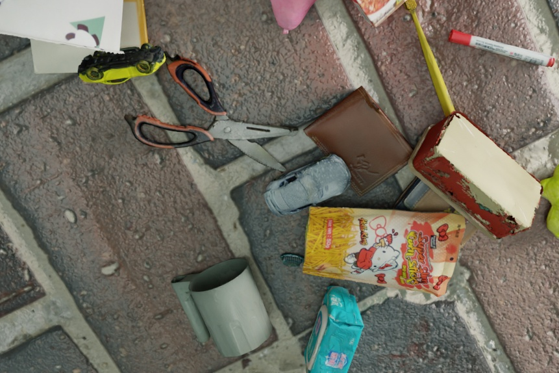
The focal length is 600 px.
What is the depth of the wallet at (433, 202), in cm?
82.3
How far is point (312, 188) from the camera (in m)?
0.77
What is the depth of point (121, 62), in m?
0.72
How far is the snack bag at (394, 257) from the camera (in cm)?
80.0
